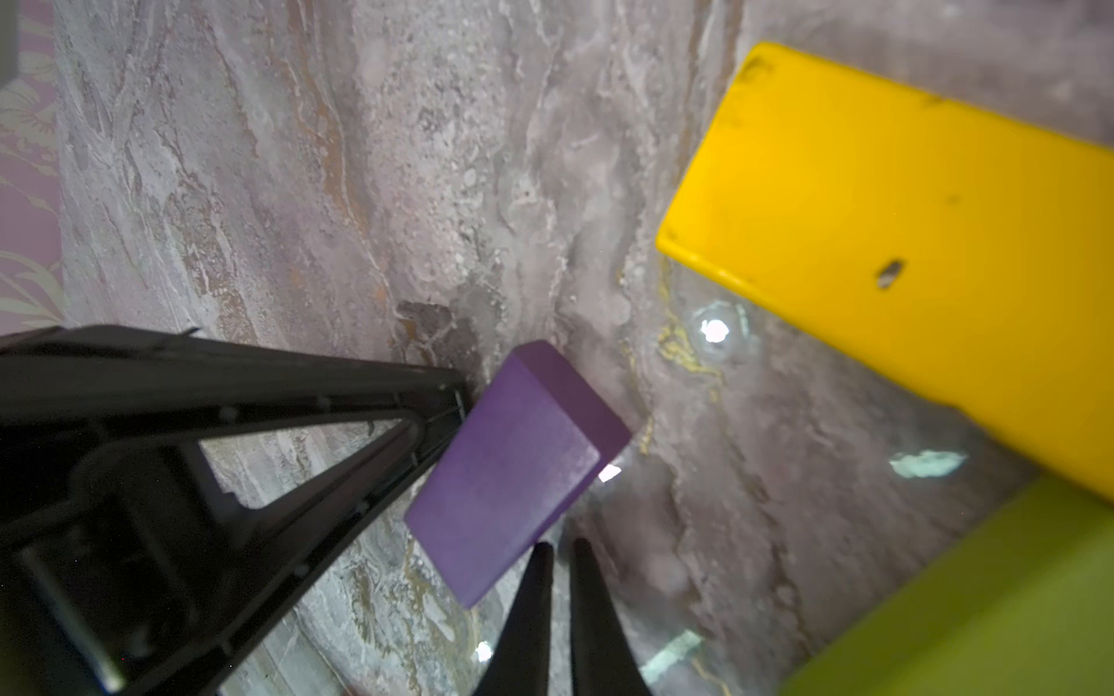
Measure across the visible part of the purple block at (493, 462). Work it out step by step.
True size ≈ 2.8 cm
Edge pixels: (459, 430), (555, 520)
Apparent size = √((555 − 459)² + (520 − 430)²) = 132 px
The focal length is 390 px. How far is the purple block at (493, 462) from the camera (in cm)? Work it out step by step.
Depth = focal length × true size / apparent size = 390 × 2.8 / 132 = 8.3 cm
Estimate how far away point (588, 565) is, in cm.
8.3
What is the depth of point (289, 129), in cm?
13.2
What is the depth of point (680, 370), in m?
0.08
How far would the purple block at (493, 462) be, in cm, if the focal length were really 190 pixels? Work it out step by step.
Depth = focal length × true size / apparent size = 190 × 2.8 / 132 = 4.0 cm
